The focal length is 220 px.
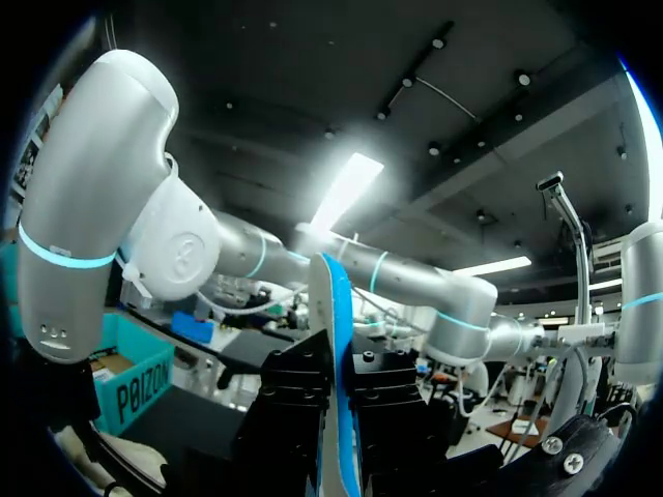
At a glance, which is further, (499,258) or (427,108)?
(499,258)

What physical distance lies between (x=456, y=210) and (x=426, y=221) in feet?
1.403

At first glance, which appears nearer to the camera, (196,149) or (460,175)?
(460,175)

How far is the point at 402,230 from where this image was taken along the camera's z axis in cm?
326.7

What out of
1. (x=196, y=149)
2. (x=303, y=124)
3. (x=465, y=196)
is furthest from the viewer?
(x=196, y=149)

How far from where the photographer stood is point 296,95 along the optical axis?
1.585m

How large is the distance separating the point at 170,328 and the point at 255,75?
222.9cm

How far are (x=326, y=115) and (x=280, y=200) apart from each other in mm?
1756

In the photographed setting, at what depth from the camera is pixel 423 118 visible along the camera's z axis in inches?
59.02

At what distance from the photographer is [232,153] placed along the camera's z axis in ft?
8.079

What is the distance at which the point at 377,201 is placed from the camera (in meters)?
2.768

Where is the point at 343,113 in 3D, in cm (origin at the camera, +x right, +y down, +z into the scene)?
(4.9, -128.4, 169.2)

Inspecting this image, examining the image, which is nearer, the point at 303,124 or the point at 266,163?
the point at 303,124

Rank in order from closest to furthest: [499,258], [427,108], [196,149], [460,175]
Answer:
[427,108] → [460,175] → [196,149] → [499,258]

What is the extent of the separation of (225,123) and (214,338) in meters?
2.293

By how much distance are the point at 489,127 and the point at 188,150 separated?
148.02 inches

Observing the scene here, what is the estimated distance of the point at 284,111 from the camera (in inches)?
69.99

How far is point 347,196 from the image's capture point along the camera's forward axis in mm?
2138

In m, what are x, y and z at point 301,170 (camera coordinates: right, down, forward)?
(-0.443, -1.041, 2.537)

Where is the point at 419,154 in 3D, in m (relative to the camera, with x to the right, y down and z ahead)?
(0.799, -0.986, 1.897)

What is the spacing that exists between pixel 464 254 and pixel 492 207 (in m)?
1.394

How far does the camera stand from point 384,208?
2885mm

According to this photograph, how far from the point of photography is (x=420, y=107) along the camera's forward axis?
4.593ft
